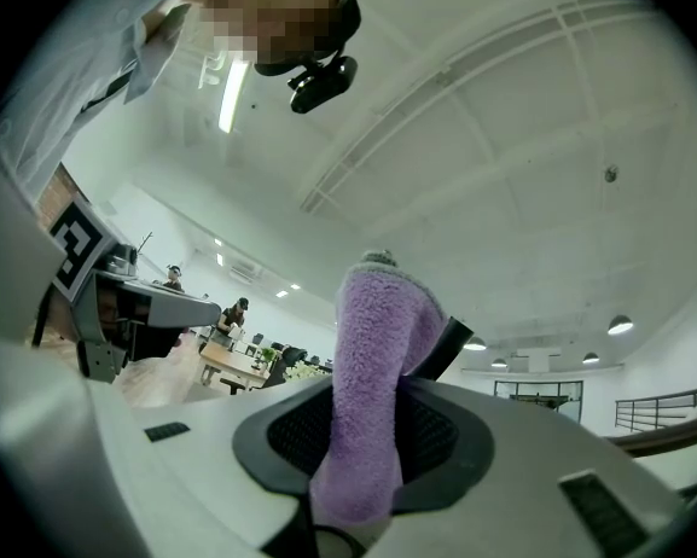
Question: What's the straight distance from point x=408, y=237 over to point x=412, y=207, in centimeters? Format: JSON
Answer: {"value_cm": 67.3}

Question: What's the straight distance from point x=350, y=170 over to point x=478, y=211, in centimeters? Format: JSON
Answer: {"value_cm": 196.3}

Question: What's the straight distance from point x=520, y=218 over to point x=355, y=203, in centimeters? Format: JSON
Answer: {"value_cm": 265.3}

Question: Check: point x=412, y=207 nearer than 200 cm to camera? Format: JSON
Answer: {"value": false}

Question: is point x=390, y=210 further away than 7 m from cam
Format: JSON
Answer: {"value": false}

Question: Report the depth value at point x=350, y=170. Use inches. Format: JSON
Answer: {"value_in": 88.9}

